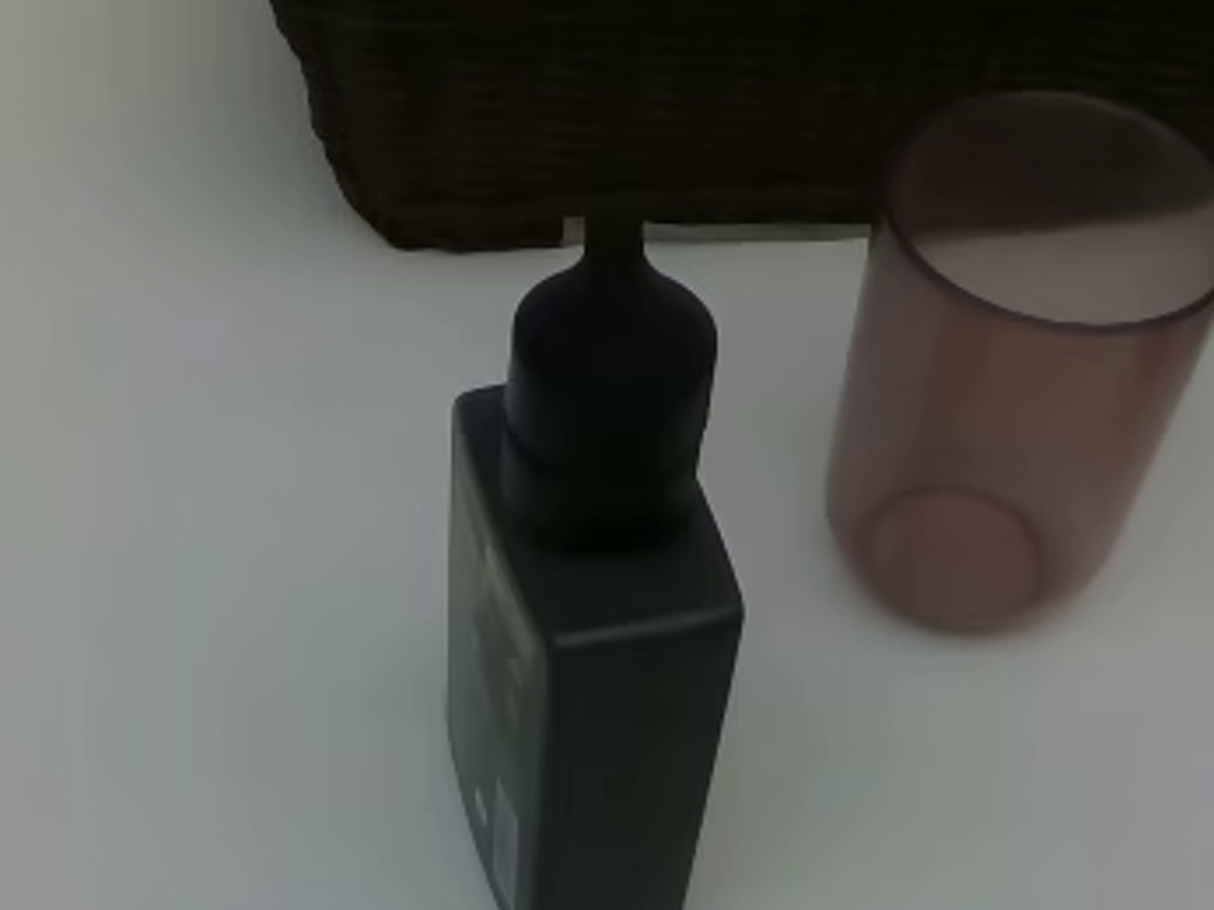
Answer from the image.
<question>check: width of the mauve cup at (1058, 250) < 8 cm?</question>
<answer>Yes.</answer>
